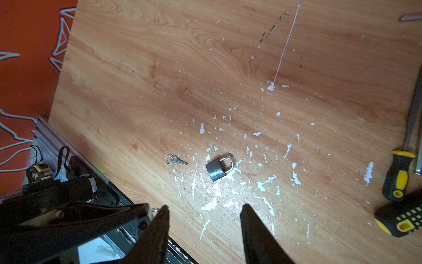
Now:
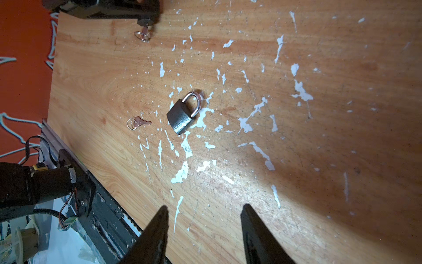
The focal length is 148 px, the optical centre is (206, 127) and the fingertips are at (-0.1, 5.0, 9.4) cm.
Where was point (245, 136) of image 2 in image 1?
[259, 193]
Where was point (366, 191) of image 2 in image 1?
[316, 234]
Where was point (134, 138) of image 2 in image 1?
[169, 170]
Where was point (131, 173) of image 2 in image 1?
[163, 195]
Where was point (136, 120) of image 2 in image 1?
[172, 157]
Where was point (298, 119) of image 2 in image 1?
[291, 192]
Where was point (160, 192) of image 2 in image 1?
[191, 214]
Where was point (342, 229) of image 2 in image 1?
[303, 249]
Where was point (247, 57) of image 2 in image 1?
[268, 147]
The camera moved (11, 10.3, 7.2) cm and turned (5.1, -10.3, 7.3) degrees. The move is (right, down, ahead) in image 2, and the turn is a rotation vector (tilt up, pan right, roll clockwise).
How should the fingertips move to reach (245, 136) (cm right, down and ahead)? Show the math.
In image 1: (259, 193)
Lens distortion: small, but non-square pixels can throw off triangulation
Depth: about 15.1 cm
Right of the camera = (x - centre x) * depth / focal length = (245 - 206) * 15.1 / 148 = 4.0 cm
Down from the camera = (y - centre y) * depth / focal length = (136 - 127) * 15.1 / 148 = 0.9 cm
From the fingertips = (right, down, depth) - fingertips = (4.0, 0.9, 15.1) - (-0.1, 5.0, 9.4) = (4.1, -4.1, 5.7) cm
Would the fingertips close on that exact spot? no
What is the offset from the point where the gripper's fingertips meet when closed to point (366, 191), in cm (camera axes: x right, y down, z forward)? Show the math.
In image 1: (316, 234)
Lens distortion: small, but non-square pixels can throw off triangulation
Depth: about 10.6 cm
Right of the camera: about 11.5 cm
Down from the camera: about 4.3 cm
From the fingertips = (right, down, depth) - fingertips = (11.5, 4.3, 10.6) - (-0.1, 5.0, 9.4) = (11.6, -0.7, 1.2) cm
Would the fingertips close on that exact spot? no
